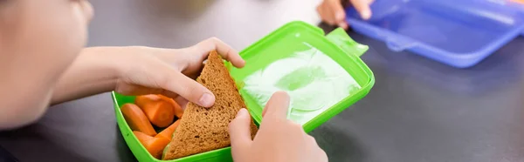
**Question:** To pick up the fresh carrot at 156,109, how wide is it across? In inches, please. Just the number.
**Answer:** 1.2

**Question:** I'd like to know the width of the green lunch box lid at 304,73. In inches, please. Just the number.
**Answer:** 4.7

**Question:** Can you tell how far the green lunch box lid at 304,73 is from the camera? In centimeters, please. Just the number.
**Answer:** 88.4

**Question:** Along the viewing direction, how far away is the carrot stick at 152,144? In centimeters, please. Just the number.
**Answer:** 76.3

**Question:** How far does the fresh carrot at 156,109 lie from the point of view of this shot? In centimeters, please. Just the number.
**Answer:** 81.3

